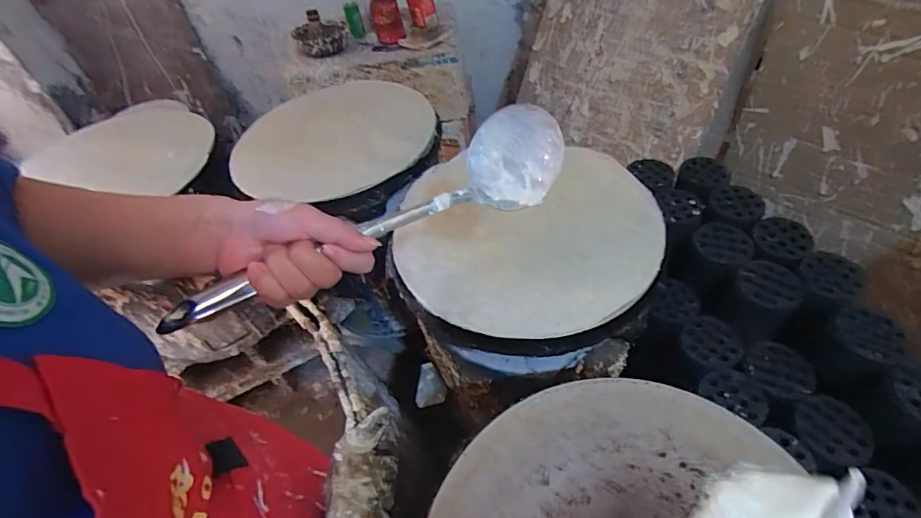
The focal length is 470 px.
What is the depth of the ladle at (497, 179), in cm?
37.8
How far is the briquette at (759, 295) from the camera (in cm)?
80.0
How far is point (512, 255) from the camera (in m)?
0.660
